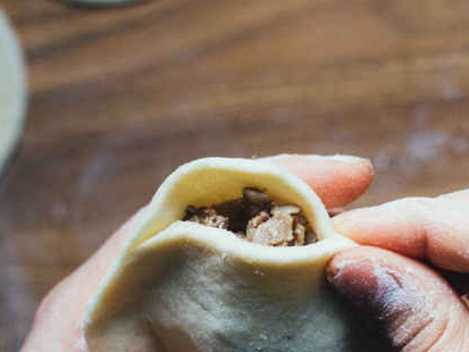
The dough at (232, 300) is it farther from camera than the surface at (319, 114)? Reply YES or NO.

NO

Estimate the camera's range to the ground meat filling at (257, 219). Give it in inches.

The ground meat filling at (257, 219) sits about 6.9 inches away.

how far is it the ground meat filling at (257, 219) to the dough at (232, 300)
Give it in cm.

~2.0 centimeters

